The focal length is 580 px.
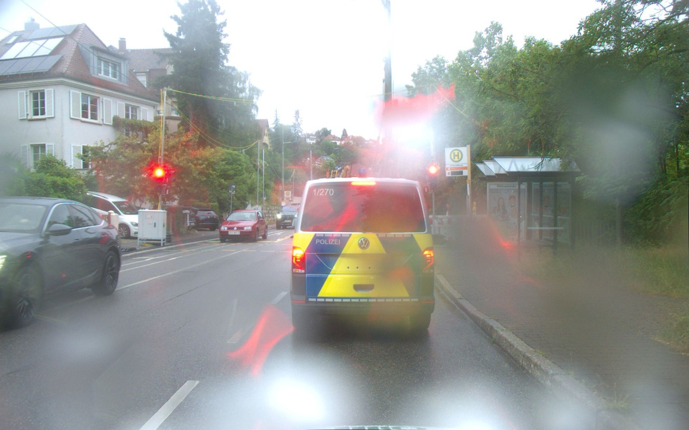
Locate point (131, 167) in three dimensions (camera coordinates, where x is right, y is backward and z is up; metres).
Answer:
(-10.77, -28.54, 2.08)

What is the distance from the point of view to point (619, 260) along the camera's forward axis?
1275 cm

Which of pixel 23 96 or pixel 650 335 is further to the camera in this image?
pixel 23 96

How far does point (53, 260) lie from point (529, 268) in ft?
31.2

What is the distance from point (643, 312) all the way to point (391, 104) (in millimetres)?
51040

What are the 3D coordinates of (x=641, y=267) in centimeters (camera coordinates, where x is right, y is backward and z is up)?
(584, -1162, -106)

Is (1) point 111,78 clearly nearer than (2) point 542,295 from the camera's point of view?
No

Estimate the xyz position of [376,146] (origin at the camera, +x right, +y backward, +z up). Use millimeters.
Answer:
(2654, -57757, 6238)

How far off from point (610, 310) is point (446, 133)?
26182 millimetres

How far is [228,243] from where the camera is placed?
25248 mm

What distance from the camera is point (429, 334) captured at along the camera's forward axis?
275 inches

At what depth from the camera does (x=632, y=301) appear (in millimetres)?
9289

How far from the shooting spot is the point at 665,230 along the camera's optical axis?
749 inches

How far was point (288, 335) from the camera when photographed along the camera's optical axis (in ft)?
22.6

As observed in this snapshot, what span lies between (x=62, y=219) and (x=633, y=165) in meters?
17.2

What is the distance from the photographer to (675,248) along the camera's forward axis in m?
14.9

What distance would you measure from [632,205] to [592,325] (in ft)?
40.2

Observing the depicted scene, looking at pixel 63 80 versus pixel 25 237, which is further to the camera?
pixel 63 80

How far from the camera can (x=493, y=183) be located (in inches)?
750

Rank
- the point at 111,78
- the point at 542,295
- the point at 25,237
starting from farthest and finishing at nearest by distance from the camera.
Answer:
1. the point at 111,78
2. the point at 542,295
3. the point at 25,237

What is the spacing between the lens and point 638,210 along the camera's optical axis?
18.9 meters

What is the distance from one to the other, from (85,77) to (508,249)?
91.5 ft

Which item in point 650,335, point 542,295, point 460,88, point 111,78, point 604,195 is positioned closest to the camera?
point 650,335
